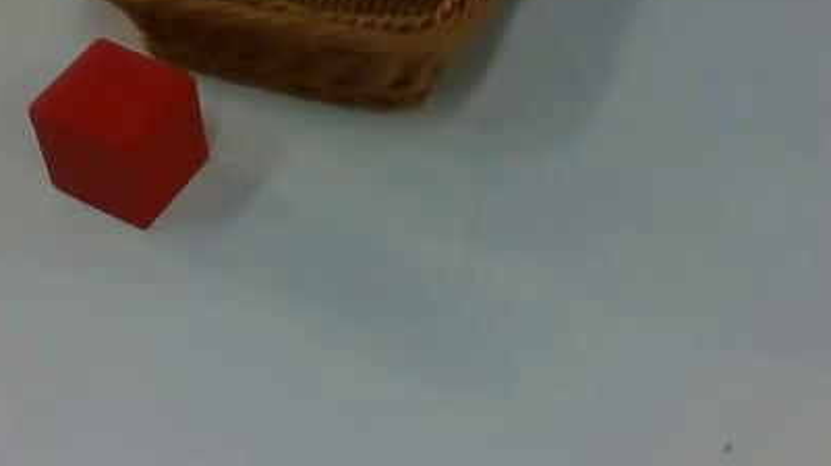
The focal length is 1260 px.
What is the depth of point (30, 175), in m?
0.535
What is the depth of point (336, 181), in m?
0.524
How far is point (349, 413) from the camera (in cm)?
45.1
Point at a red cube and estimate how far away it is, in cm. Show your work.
Location: (121, 133)
Opposite edges: (60, 76), (183, 184)
Size in pixels = sqrt((183 - 60)**2 + (184 - 76)**2) = 164 px
True size ~ 6.5 cm
Distance from the camera = focal length * true size / size in pixels = 1260 * 6.5 / 164 = 49.9 cm
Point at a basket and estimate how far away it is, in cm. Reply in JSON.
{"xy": [336, 19], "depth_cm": 49.1}
